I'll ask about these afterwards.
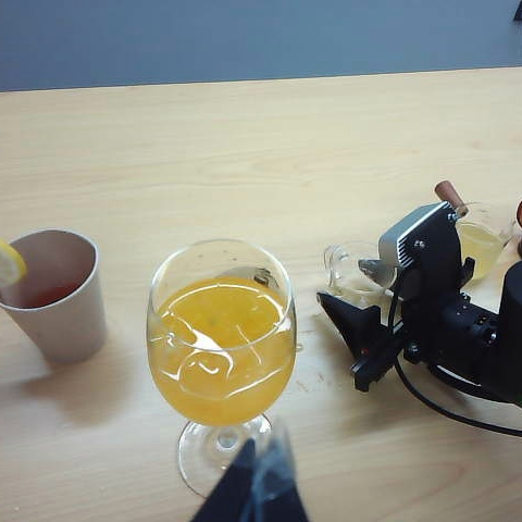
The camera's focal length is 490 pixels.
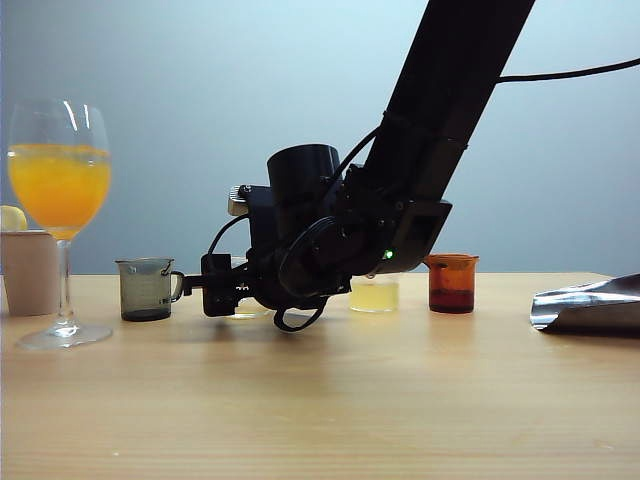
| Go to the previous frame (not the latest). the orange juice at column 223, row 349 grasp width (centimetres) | 7.1 |
